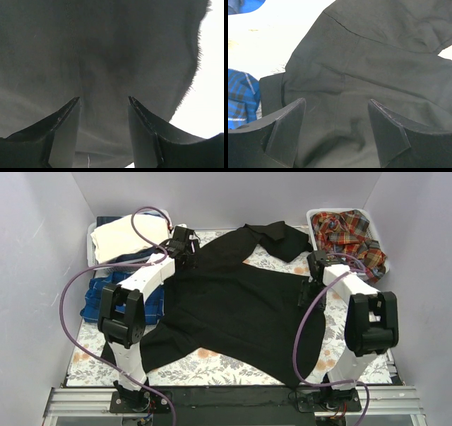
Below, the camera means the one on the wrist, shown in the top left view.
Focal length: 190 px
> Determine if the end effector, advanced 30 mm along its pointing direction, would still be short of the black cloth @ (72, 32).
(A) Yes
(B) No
A
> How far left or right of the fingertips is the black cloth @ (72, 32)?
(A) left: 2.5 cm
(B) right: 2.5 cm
A
